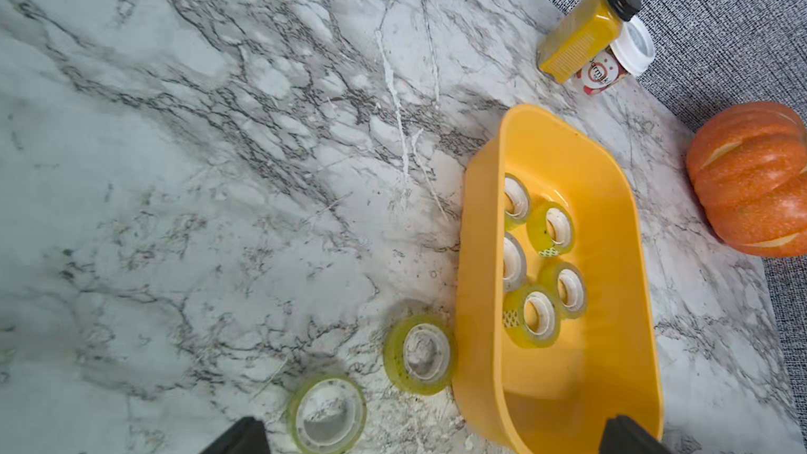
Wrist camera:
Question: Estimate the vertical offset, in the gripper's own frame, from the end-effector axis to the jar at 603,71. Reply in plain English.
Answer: It's 5.8 centimeters up in the gripper's frame.

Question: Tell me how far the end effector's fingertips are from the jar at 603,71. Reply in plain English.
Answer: Looks like 44.2 centimeters.

